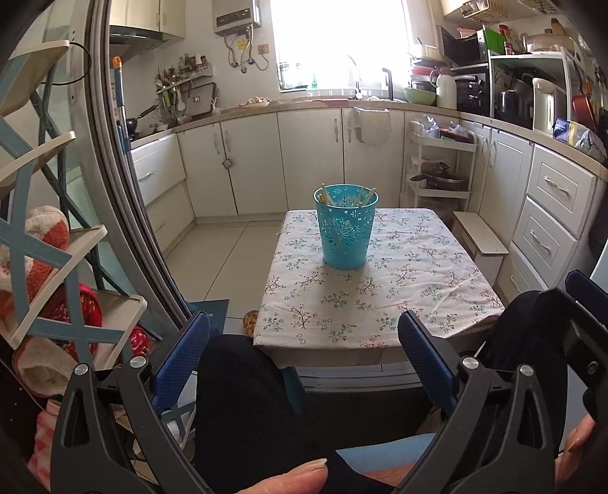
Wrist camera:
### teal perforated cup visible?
Yes

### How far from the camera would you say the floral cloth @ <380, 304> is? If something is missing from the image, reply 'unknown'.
0.418 m

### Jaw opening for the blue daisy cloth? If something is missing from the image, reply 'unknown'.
unknown

